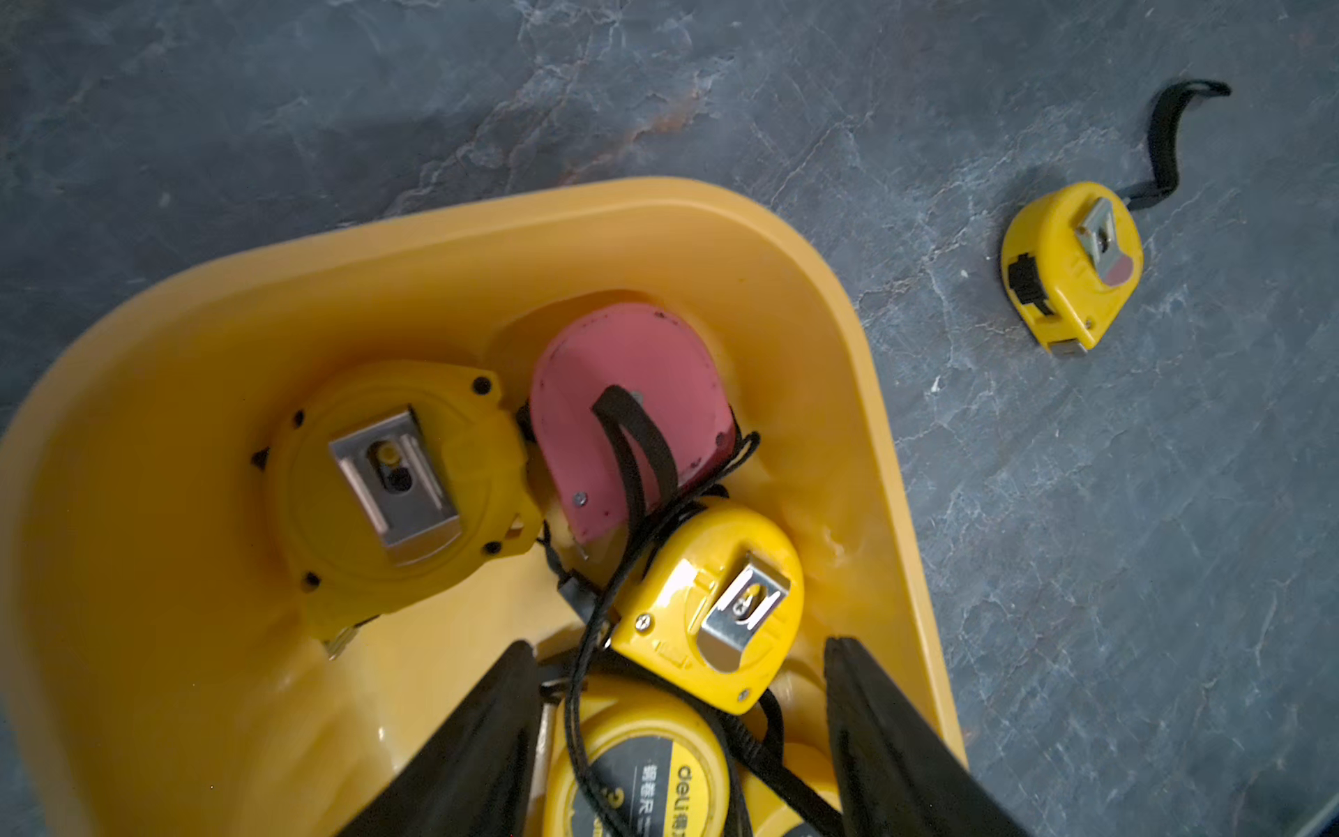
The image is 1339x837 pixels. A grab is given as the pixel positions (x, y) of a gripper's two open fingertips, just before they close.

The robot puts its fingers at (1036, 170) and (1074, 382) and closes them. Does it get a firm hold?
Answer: Yes

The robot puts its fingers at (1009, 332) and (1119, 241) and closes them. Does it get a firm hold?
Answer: Yes

